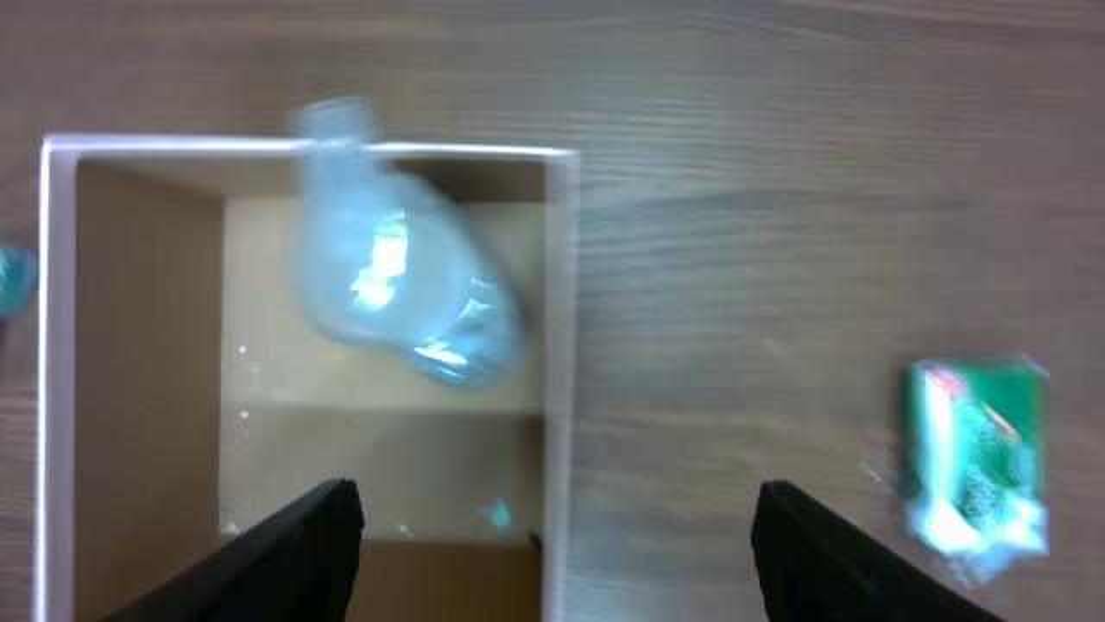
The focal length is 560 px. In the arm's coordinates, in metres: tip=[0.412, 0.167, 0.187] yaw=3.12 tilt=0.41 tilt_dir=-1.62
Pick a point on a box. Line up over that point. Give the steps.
Box: pixel (213, 408)
Going straight down, the gripper lands at: (544, 367)
Gap right in the picture ≈ -0.176 m
Gap up in the picture ≈ -0.023 m
Picture right, in the arm's axes = (cos(yaw), sin(yaw)) = (cos(3.12), sin(3.12)) = (-1.000, 0.022)
Picture up, in the arm's axes = (-sin(yaw), cos(yaw)) = (-0.022, -1.000)
Move = gap right × picture right + gap up × picture up = -0.176 × (-1.000, 0.022) + (-0.023) × (-0.022, -1.000) = (0.177, 0.019) m
Goal = tip + move = (0.412, 0.167) + (0.177, 0.019) = (0.589, 0.186) m
Distance to move = √(0.177² + 0.019²) = 0.178 m
Already lined up (within 0.02 m)? 0.178 ≥ 0.02, so no
